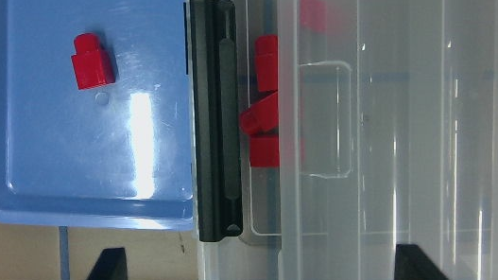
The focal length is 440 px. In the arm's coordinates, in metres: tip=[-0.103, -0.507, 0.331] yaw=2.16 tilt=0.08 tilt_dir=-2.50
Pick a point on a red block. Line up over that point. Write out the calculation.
Red block: at (92, 63)
Where the gripper would land: (243, 169)
Error right in the picture ≈ -0.157 m
Error up in the picture ≈ 0.088 m
Picture right, in the arm's axes = (cos(yaw), sin(yaw)) = (cos(2.16), sin(2.16)) = (-0.556, 0.831)
Picture up, in the arm's axes = (-sin(yaw), cos(yaw)) = (-0.831, -0.556)
Move = error right × picture right + error up × picture up = -0.157 × (-0.556, 0.831) + 0.088 × (-0.831, -0.556) = (0.014, -0.179) m
Goal = tip + move = (-0.103, -0.507) + (0.014, -0.179) = (-0.089, -0.686) m
Length of the move = √(0.014² + (-0.179)²) = 0.180 m
Lined up before the move (within 0.02 m)? 0.180 ≥ 0.02, so no
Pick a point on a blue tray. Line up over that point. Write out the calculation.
Blue tray: at (66, 155)
Where the gripper would land: (243, 169)
Error right in the picture ≈ -0.196 m
Error up in the picture ≈ -0.014 m (measured parallel to the ground, though from here the point appears above the landing spot)
Picture right, in the arm's axes = (cos(yaw), sin(yaw)) = (cos(2.16), sin(2.16)) = (-0.556, 0.831)
Picture up, in the arm's axes = (-sin(yaw), cos(yaw)) = (-0.831, -0.556)
Move = error right × picture right + error up × picture up = -0.196 × (-0.556, 0.831) + (-0.014) × (-0.831, -0.556) = (0.121, -0.155) m
Goal = tip + move = (-0.103, -0.507) + (0.121, -0.155) = (0.018, -0.662) m
Length of the move = √(0.121² + (-0.155)²) = 0.197 m
Lined up before the move (within 0.02 m)? 0.197 ≥ 0.02, so no
